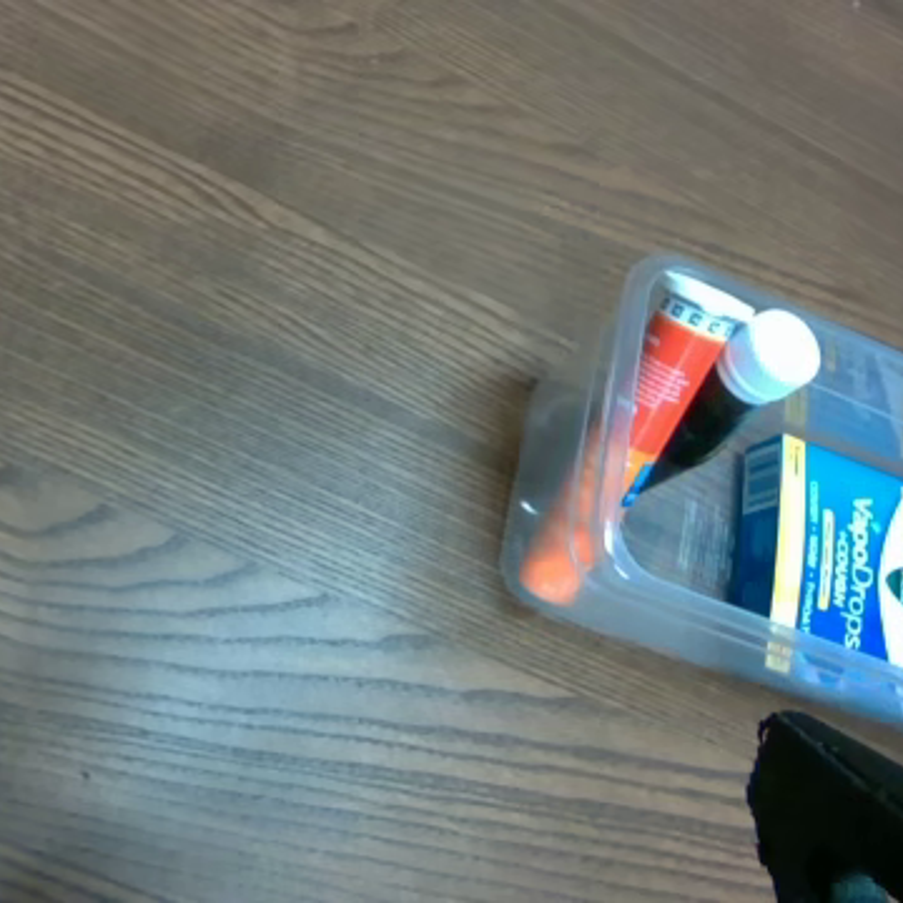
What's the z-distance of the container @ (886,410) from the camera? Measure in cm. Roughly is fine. about 36 centimetres
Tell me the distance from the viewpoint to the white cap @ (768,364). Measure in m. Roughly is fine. about 0.29 metres
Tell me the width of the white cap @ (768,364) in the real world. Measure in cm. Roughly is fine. about 3 centimetres
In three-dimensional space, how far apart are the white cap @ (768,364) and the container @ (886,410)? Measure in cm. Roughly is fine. about 11 centimetres
